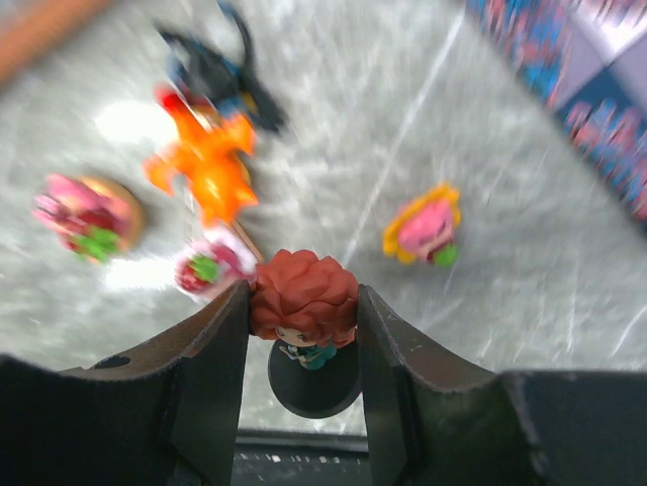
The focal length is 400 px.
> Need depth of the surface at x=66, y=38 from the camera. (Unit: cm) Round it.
27
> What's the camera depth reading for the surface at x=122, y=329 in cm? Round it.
31
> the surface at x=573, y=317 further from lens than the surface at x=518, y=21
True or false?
true
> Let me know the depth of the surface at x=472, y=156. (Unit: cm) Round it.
28
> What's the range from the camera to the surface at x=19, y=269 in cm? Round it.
30
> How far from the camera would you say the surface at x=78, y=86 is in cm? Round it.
27
